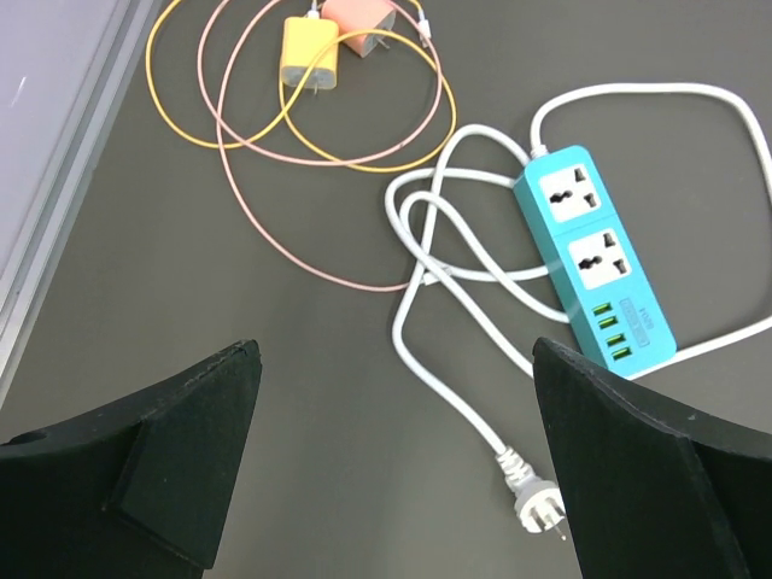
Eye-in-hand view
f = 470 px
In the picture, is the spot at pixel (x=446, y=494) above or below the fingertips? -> Below
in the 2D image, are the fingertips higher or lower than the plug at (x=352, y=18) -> Lower
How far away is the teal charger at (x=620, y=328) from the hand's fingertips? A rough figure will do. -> 9 in
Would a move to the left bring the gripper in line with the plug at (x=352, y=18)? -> Yes
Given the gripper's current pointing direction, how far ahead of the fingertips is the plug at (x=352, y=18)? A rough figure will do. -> 12 in
